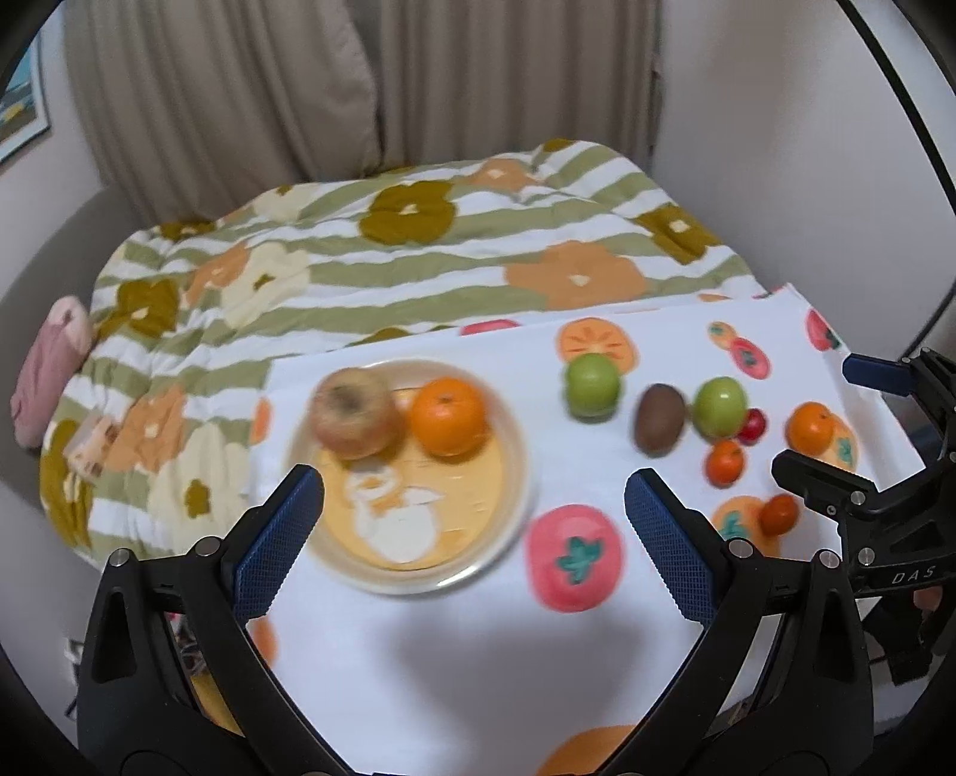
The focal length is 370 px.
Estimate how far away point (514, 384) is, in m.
0.340
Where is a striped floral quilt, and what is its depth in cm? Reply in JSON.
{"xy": [419, 257], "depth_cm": 77.3}
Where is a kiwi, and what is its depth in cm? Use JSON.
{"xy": [659, 418], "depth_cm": 27.0}
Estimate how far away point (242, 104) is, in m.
0.767
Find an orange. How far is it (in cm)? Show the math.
Position in the image: (449, 415)
Endpoints: (444, 377), (451, 458)
Size in the image = sqrt((451 - 444)^2 + (458 - 377)^2) = 81 px
Physical size ≈ 6.1 cm
Depth = focal length * physical size / size in the image = 370 * 6.1 / 81 = 27.9 cm
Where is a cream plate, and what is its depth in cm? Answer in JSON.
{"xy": [508, 454], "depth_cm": 28.1}
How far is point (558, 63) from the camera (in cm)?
92.4
